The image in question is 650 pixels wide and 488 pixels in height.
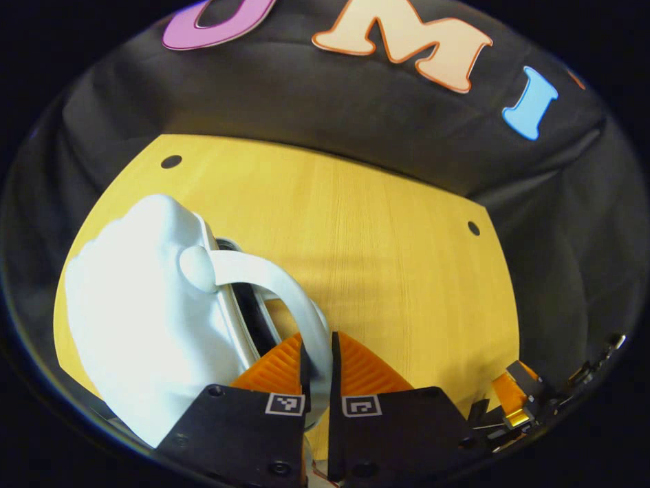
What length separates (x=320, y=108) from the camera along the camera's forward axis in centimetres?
39.0

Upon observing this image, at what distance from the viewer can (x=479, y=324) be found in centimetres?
38.4

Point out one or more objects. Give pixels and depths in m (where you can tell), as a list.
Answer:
- suitcase (147, 320)
- tabletop (381, 237): 0.439 m

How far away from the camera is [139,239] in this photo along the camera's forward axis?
128 millimetres

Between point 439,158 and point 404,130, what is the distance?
0.136 m

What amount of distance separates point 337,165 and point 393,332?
44.8 centimetres

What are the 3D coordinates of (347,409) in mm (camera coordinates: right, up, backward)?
(8, -72, -62)

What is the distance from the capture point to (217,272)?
14.5cm

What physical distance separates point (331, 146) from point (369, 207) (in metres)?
0.199

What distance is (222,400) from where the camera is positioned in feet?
0.195

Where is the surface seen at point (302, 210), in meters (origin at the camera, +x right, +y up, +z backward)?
(-0.043, 0.075, -0.426)

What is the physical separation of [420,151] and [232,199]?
1.489 ft

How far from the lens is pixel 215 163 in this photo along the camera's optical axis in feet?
1.431

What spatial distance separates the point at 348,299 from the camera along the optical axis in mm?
352

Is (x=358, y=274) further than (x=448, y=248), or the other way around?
(x=448, y=248)

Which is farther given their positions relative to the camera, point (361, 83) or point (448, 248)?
point (448, 248)

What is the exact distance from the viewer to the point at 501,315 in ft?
1.353
